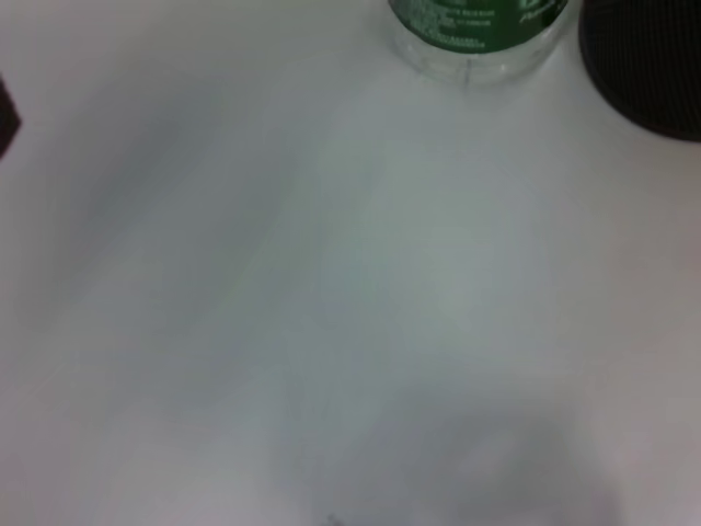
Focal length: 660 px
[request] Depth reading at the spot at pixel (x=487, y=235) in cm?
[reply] About 21.4 centimetres
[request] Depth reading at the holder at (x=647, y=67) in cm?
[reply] About 19.9 centimetres
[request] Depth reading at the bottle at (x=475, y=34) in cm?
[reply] About 18.7 centimetres
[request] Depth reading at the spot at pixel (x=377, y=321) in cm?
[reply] About 21.2 centimetres
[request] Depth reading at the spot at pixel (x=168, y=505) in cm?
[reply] About 20.7 centimetres
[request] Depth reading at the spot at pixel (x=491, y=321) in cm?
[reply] About 20.9 centimetres
